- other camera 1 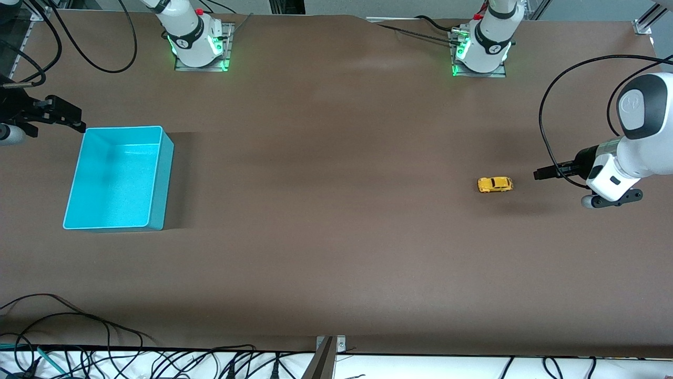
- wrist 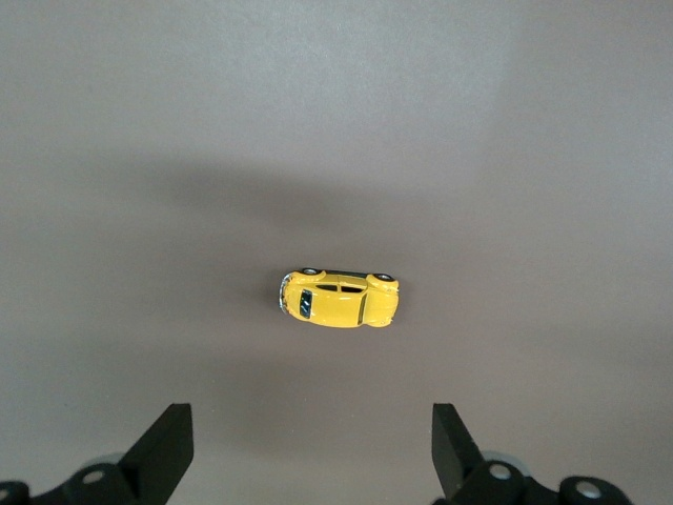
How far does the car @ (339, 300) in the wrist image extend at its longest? approx. 11.0 cm
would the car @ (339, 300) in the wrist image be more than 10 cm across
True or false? false
